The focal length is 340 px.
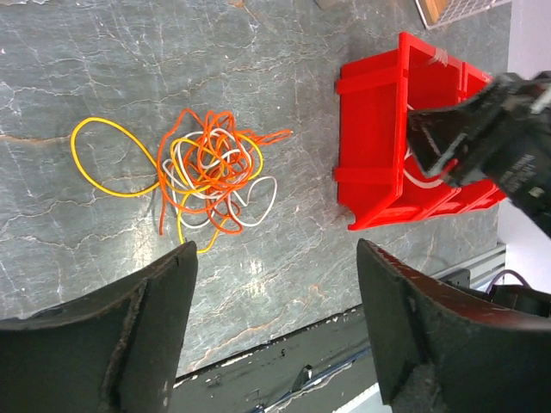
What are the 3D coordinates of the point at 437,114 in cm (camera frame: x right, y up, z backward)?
(13.7, 8.1, -29.3)

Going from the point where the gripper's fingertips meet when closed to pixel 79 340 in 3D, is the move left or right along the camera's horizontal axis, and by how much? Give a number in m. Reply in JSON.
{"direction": "left", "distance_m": 0.035}

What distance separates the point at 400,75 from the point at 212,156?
0.574 feet

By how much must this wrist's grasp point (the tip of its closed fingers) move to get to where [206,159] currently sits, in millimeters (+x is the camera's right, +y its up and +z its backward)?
(-53, 55, -101)

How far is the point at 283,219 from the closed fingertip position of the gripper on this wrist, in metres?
0.169

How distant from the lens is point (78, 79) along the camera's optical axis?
0.204 m

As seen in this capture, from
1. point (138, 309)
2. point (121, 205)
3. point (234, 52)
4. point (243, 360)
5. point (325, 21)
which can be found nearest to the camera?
point (138, 309)

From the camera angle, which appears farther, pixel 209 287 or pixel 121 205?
pixel 209 287

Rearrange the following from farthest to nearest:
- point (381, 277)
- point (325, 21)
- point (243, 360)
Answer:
1. point (325, 21)
2. point (243, 360)
3. point (381, 277)

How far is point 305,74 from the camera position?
12.62 inches

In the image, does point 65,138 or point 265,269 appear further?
point 265,269

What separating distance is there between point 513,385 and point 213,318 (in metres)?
0.251

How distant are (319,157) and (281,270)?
0.119m

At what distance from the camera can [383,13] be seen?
0.390 meters

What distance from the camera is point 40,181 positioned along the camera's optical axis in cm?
19.6

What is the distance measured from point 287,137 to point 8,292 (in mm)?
232

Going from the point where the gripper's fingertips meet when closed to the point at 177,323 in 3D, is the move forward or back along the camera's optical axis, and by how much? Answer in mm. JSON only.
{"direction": "back", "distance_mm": 30}

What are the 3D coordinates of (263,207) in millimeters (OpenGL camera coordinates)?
(-15, 0, -302)

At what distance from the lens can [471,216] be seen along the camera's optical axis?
23.53 inches

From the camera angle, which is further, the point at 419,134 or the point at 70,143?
the point at 419,134

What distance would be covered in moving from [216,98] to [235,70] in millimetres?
31

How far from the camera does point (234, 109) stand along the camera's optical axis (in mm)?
275

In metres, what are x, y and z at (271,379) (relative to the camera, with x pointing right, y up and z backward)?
(-0.009, -0.165, -0.323)

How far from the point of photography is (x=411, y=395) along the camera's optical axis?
90 millimetres

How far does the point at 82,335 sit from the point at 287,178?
0.862 ft

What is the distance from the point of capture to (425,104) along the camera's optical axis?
0.382 meters

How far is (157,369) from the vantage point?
0.100 metres
